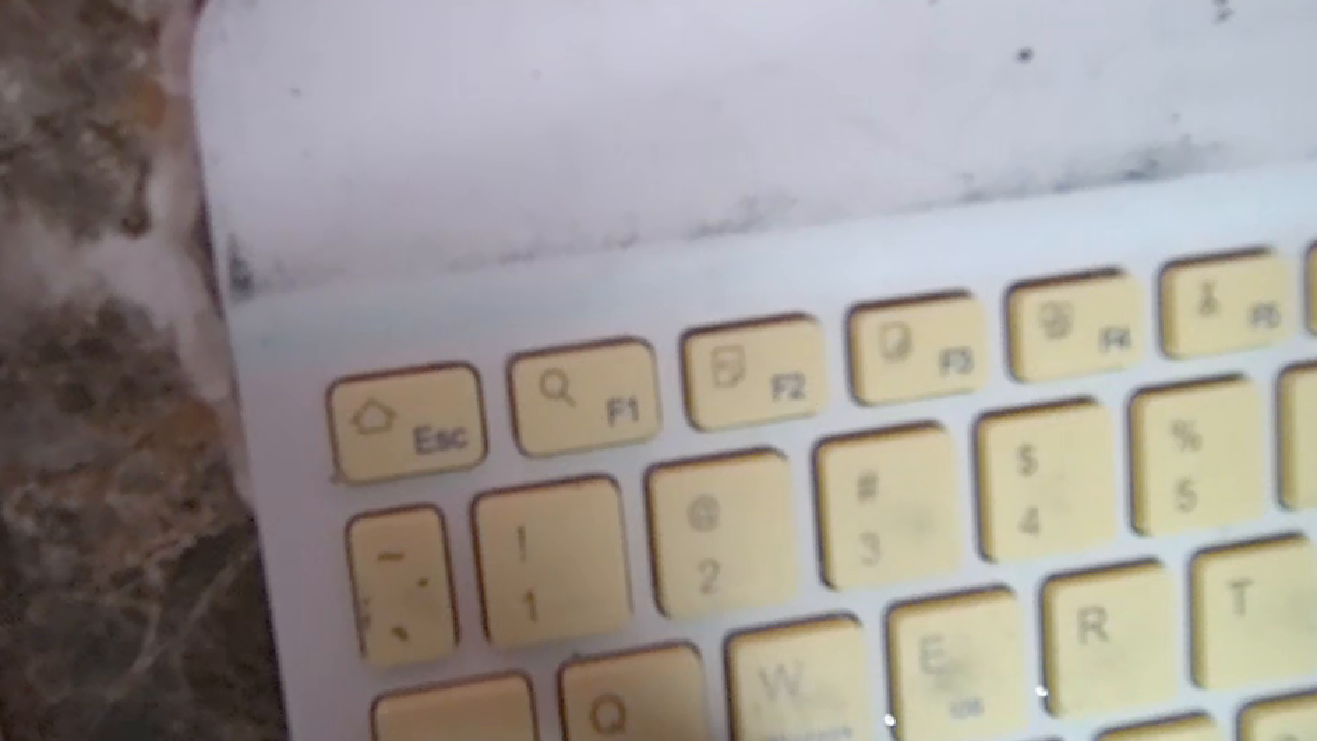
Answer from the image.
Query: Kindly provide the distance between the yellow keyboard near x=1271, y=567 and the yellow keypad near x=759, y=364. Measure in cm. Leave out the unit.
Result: 5.5
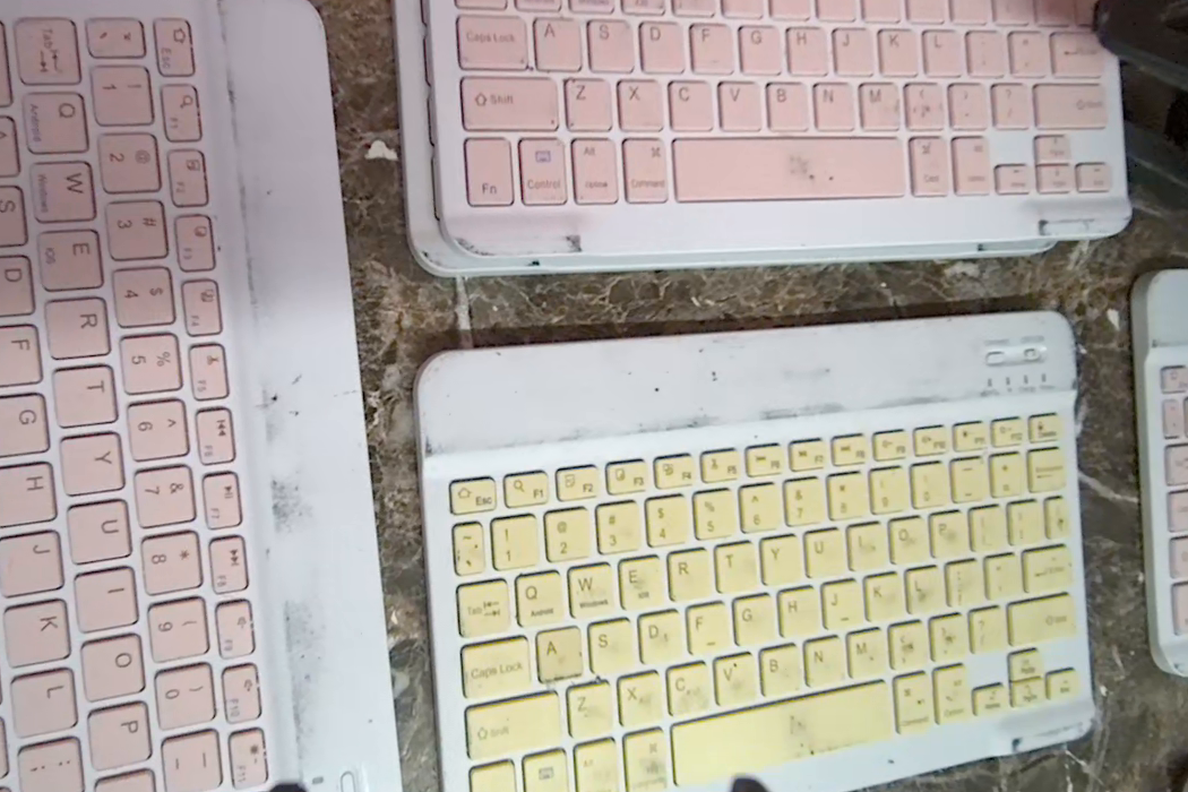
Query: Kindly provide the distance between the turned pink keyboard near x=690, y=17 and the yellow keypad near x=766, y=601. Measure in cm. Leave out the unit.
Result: 18.0
